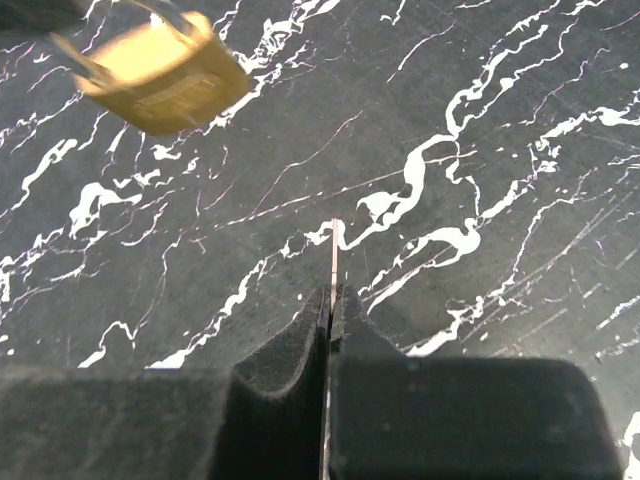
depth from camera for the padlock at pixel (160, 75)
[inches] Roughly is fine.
~6 in
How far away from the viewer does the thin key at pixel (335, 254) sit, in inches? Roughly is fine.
~10 in
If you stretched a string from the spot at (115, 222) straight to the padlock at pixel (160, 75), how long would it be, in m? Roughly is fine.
~0.18 m
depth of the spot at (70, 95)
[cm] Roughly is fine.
~33 cm
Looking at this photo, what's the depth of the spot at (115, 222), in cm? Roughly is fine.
~30 cm
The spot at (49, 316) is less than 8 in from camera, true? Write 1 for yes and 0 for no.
0
